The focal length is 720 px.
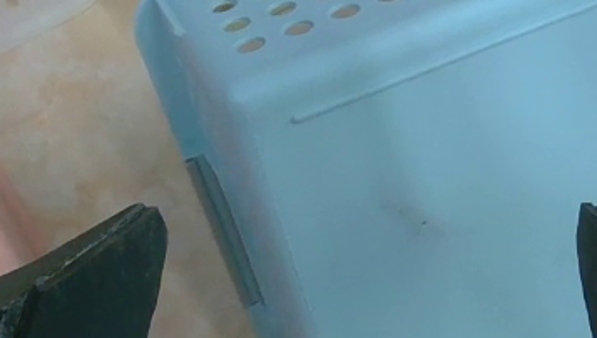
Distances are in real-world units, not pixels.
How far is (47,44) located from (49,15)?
1.6cm

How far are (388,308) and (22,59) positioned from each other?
25.8 centimetres

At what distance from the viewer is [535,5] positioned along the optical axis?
0.20 meters

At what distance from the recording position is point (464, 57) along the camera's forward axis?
201 millimetres

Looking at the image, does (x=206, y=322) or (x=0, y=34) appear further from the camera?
(x=0, y=34)

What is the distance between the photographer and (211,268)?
0.37 meters

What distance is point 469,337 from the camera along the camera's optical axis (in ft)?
0.85

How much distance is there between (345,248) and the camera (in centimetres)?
22.3

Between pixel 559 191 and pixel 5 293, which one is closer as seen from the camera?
pixel 5 293

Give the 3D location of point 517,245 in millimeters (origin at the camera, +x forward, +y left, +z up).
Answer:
(245, -76, -26)

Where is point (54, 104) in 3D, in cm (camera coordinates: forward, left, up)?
(39.1, 12.7, 3.4)

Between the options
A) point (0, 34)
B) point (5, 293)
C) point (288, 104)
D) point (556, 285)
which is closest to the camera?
point (5, 293)

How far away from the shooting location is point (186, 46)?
21.2 centimetres

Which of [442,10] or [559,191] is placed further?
[559,191]

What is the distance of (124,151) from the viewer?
15.29 inches

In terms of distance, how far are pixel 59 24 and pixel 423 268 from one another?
0.874 feet

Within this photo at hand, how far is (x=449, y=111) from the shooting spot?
209mm

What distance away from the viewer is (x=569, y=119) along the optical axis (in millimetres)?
225

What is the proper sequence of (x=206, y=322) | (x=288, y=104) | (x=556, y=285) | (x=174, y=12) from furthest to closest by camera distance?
(x=206, y=322) → (x=556, y=285) → (x=174, y=12) → (x=288, y=104)

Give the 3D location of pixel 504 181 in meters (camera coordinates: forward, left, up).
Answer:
(0.229, -0.067, -0.004)

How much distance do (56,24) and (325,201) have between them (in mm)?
255

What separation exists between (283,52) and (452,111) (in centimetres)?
5.4

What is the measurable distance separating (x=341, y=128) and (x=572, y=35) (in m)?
0.08
